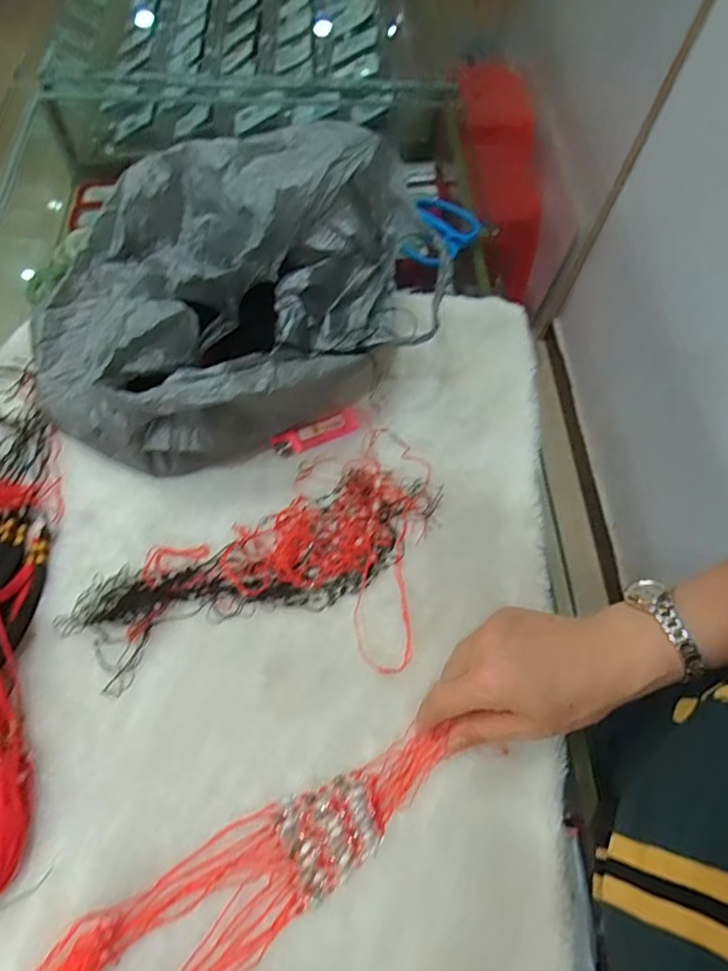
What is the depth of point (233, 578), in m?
0.416
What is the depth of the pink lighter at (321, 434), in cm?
50.3
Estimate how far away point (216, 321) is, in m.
0.391
